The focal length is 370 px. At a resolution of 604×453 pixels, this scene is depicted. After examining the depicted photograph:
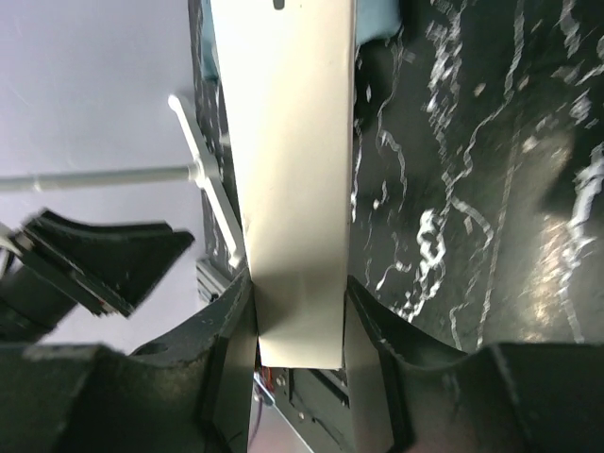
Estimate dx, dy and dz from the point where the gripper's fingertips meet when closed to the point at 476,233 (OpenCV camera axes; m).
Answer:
(0.119, -0.017, 0.104)

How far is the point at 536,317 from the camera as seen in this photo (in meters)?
0.227

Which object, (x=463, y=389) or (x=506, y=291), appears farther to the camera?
(x=506, y=291)

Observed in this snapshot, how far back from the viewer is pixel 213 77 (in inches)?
21.04

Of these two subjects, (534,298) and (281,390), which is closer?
(534,298)

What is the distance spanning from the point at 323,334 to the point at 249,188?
6.1 centimetres

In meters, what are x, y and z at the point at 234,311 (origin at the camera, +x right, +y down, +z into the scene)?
(-0.019, 0.021, 0.097)

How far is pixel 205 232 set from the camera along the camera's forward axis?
0.747m

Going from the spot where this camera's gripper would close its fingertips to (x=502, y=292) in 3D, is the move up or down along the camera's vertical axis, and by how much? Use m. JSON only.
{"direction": "down", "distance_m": 0.021}

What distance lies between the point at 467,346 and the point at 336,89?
24.7cm

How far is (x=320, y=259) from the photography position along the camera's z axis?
4.60 inches

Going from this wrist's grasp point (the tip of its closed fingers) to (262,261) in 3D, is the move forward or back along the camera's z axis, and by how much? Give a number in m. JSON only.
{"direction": "back", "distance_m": 0.030}

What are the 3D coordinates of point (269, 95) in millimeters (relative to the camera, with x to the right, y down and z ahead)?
(-9, -34, 92)

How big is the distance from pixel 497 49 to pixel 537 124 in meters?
0.053

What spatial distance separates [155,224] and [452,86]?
0.853 feet

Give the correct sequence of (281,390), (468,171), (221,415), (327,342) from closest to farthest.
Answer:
(221,415)
(327,342)
(468,171)
(281,390)

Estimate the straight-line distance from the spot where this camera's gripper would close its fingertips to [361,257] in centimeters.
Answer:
21.6

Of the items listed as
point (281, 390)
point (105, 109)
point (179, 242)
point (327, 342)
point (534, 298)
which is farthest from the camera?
point (105, 109)

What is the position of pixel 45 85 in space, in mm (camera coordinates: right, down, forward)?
(-423, -236, 594)

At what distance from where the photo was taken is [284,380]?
0.533m

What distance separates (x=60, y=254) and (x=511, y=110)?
322 mm

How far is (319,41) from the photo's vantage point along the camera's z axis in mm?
86

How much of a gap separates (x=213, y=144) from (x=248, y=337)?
0.570 m

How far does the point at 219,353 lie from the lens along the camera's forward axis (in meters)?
0.074

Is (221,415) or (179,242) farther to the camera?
(179,242)

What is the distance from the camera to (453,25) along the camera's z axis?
0.242 meters

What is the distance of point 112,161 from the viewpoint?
26.67 inches
